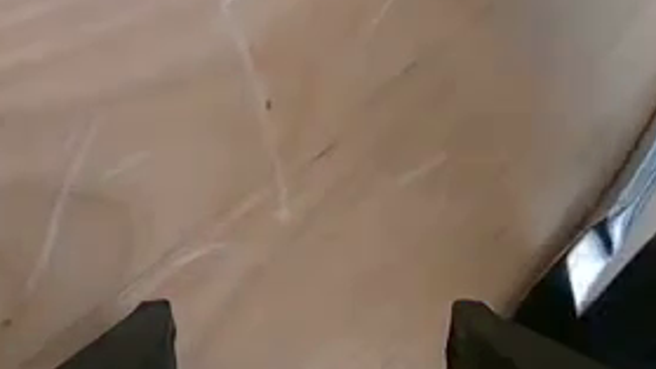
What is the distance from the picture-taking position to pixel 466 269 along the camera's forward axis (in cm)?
16.9

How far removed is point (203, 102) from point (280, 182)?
0.021m

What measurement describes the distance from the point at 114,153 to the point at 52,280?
0.020 m

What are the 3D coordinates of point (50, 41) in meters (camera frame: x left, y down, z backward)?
(0.037, -0.019, -0.100)

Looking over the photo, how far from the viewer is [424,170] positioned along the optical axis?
6.21 inches

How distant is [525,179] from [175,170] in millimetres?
99

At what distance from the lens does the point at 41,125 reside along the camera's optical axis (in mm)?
99

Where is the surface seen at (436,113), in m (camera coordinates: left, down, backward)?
(-0.022, -0.014, -0.160)

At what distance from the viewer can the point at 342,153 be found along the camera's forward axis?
14.1 cm

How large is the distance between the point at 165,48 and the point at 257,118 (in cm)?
2.0

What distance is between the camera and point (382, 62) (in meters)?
0.149

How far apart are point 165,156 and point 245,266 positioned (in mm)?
24

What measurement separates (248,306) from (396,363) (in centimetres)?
4.1

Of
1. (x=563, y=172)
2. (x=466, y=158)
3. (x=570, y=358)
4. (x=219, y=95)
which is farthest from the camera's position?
(x=563, y=172)

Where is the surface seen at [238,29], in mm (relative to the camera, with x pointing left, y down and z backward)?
(15, -25, -123)

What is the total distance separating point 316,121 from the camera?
0.136 meters

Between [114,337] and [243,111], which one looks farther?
[243,111]

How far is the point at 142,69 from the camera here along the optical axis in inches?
4.33

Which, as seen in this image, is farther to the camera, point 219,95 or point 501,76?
point 501,76

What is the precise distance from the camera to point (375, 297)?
0.483 feet

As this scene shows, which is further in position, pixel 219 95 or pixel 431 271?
pixel 431 271

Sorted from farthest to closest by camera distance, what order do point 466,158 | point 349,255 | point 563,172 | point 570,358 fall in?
1. point 563,172
2. point 466,158
3. point 349,255
4. point 570,358

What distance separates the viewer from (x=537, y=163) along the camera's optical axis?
0.189 m
